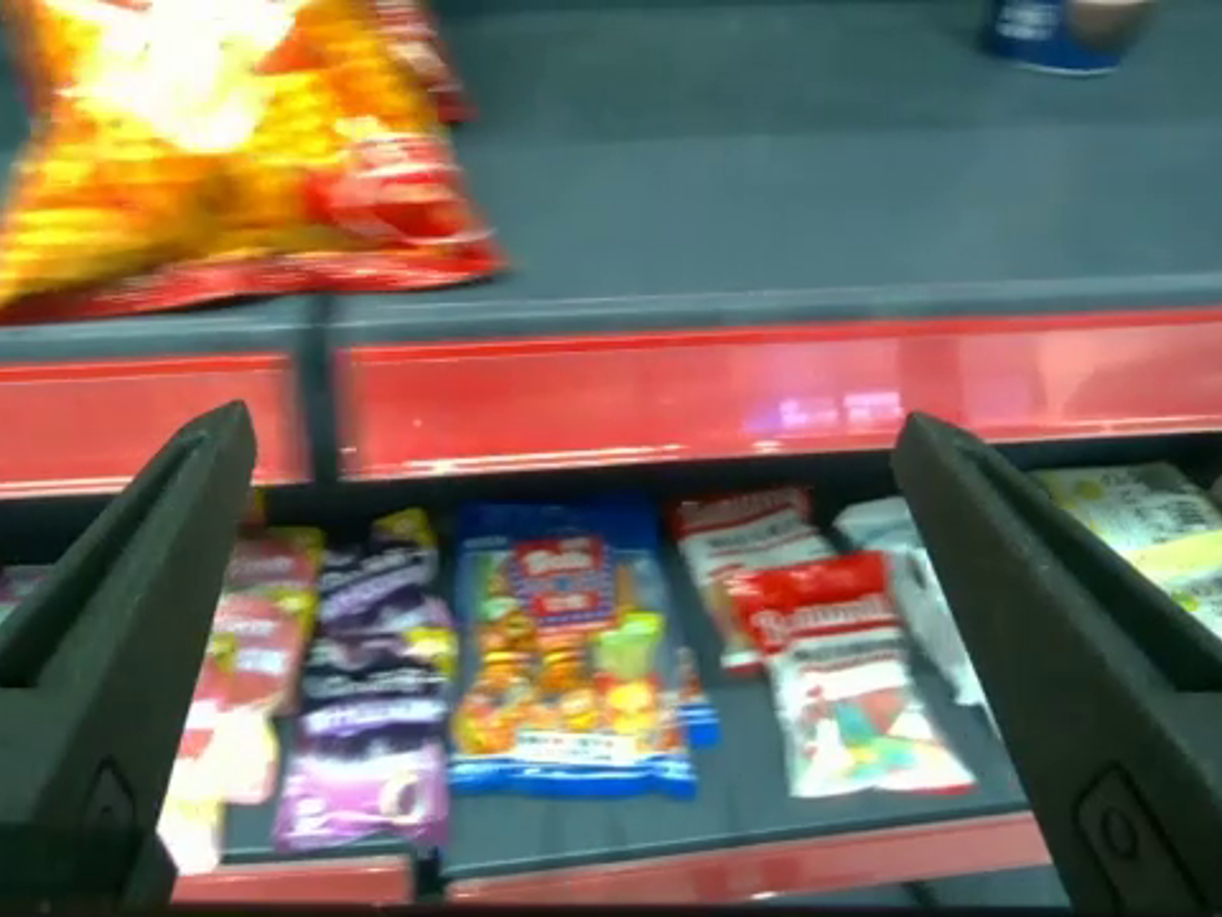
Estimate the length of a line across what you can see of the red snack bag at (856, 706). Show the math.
True size ≈ 16.5 cm
Edges: (811, 563), (883, 789)
Size in the image = sqrt((883 - 811)^2 + (789 - 563)^2) = 237 px
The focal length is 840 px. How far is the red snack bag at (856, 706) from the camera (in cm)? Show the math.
Depth = focal length * true size / size in the image = 840 * 16.5 / 237 = 58.5 cm
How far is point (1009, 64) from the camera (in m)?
0.399
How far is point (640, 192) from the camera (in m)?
0.308
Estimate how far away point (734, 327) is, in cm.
25.0
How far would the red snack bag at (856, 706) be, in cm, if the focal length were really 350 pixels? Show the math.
Depth = focal length * true size / size in the image = 350 * 16.5 / 237 = 24.4 cm
